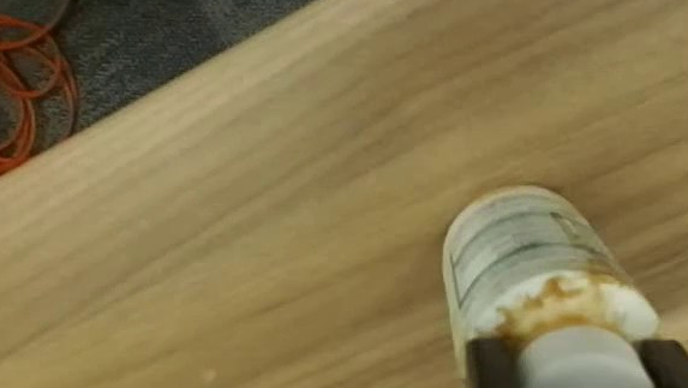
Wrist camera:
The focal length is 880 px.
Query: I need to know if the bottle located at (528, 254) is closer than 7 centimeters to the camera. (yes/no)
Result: No.
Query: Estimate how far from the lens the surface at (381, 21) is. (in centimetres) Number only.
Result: 22.7
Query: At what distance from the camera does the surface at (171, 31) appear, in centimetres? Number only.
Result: 132.3
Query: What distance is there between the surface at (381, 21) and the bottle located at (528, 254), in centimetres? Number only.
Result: 7.9
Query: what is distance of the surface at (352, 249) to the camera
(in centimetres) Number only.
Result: 24.3
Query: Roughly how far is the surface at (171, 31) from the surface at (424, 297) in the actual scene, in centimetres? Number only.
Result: 114.1
